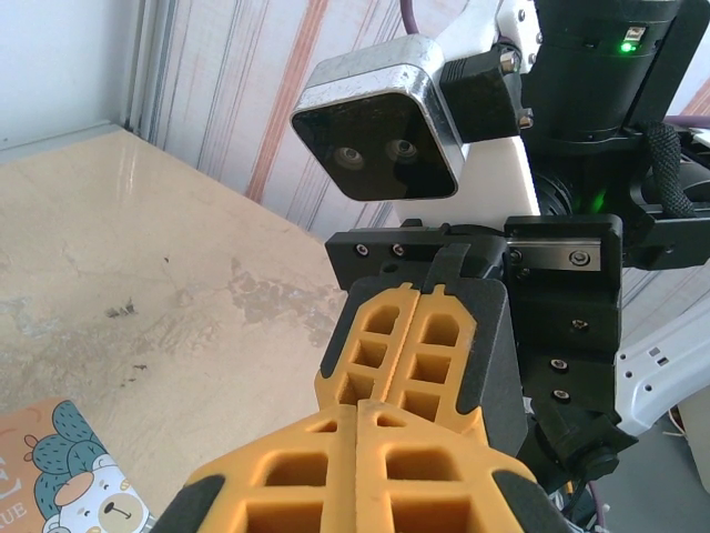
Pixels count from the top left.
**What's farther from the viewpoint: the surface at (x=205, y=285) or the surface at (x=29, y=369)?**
the surface at (x=205, y=285)

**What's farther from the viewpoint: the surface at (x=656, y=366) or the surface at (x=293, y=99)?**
the surface at (x=293, y=99)

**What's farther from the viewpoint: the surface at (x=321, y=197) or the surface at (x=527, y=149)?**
the surface at (x=321, y=197)

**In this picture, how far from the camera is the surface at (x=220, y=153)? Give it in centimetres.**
77.6 cm

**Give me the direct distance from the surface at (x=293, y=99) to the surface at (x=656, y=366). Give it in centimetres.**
60.0 cm

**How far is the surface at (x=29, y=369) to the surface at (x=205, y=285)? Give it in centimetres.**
19.9 cm

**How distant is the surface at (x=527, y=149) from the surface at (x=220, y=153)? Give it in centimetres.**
68.5 cm

